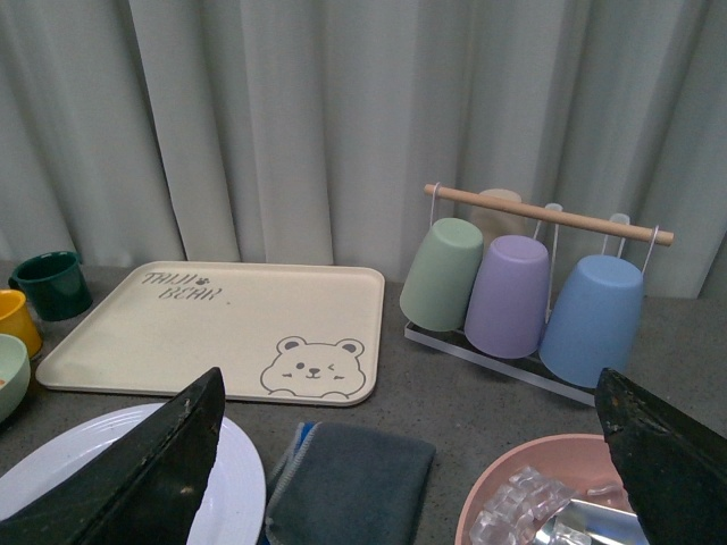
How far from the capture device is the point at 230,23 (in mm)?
537

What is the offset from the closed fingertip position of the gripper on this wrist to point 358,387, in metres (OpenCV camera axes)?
(-0.014, 0.096, 0.387)

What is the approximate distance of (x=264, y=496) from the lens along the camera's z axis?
34.7 centimetres

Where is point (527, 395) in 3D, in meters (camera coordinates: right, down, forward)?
(0.174, 0.125, 0.479)

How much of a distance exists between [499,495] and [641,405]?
9.61 inches

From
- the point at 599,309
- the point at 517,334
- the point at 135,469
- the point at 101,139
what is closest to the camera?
the point at 135,469

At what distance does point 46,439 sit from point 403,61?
0.549m

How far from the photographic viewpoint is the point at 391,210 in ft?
2.048

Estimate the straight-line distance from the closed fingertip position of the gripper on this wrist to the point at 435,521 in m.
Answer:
0.316

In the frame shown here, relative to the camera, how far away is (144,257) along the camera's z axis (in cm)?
72.4

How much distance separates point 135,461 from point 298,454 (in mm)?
351

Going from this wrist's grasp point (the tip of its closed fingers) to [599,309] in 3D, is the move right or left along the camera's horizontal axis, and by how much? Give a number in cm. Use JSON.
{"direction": "right", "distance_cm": 19.2}

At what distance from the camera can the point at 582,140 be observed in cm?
60.0

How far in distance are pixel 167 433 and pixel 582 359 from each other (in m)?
0.406

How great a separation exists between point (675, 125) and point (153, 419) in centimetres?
69.7

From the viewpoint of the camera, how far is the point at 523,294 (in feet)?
1.365

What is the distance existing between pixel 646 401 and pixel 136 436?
9.3 centimetres

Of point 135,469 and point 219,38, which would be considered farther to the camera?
point 219,38

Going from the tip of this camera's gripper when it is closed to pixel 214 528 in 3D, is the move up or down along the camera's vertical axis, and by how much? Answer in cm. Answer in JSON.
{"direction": "down", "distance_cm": 16.8}

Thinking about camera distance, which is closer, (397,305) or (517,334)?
(517,334)

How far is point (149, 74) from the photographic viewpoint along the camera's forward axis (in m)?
0.539

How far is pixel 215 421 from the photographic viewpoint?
9.4 centimetres

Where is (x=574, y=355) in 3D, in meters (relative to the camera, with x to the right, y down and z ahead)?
(0.191, 0.071, 0.410)

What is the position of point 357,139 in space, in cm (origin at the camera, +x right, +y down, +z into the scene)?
(-0.9, -18.1, 58.8)

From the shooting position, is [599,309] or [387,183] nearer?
[599,309]

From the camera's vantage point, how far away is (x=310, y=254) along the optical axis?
688 mm

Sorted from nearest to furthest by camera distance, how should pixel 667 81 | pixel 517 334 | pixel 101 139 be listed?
1. pixel 517 334
2. pixel 667 81
3. pixel 101 139
